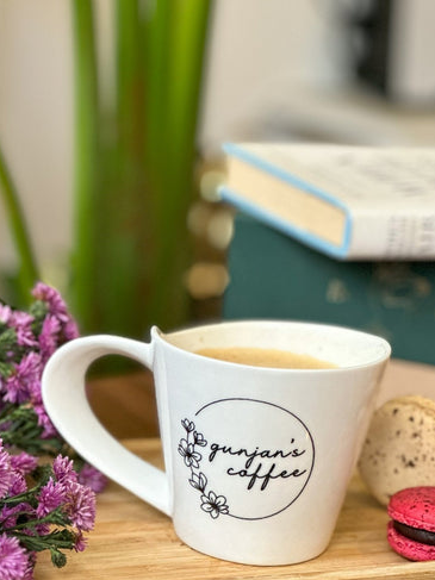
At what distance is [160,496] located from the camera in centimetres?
53

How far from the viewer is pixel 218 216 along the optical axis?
1392 mm

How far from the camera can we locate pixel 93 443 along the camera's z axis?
53 centimetres

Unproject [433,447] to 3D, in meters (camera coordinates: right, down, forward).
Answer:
(0.12, 0.09, 0.56)

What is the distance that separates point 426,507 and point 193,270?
78 cm

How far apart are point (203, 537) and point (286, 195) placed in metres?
0.31

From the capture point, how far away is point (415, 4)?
2186mm

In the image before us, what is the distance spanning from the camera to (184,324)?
44.8 inches

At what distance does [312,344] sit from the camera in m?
0.55

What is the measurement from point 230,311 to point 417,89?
1547 mm

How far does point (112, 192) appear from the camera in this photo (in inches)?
40.5

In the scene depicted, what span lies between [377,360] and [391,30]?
68.4 inches

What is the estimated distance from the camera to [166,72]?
1020 mm

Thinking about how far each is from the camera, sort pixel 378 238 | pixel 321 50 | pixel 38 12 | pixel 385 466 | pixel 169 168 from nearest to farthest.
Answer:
pixel 385 466, pixel 378 238, pixel 169 168, pixel 38 12, pixel 321 50

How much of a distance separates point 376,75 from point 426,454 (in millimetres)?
1680

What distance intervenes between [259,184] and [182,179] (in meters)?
0.28

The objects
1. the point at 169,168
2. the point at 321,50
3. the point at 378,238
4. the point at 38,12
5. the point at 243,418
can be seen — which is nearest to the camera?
the point at 243,418

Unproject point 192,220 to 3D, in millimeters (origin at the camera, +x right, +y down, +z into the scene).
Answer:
(-30, -84, 1226)

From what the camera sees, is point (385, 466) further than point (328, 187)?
No

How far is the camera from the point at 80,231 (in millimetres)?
1049

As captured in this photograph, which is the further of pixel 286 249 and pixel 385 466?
pixel 286 249

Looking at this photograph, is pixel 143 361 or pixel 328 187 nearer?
pixel 143 361

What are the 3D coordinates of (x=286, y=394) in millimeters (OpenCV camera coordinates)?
(32, 48, 464)
